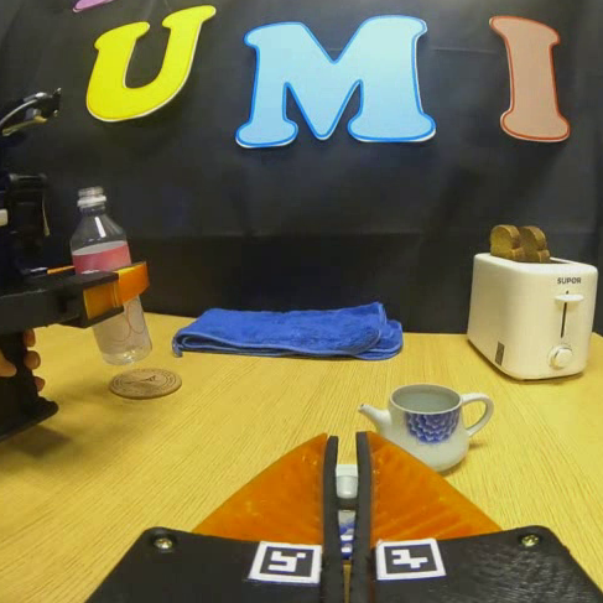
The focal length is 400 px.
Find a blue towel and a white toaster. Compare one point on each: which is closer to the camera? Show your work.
Blue towel: at (354, 332), depth ≈ 59.8 cm
White toaster: at (530, 313), depth ≈ 44.5 cm
Compare the depths: 44.5 < 59.8
Closer to the camera: white toaster
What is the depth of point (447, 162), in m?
0.669
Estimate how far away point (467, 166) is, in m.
0.667
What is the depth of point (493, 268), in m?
0.542
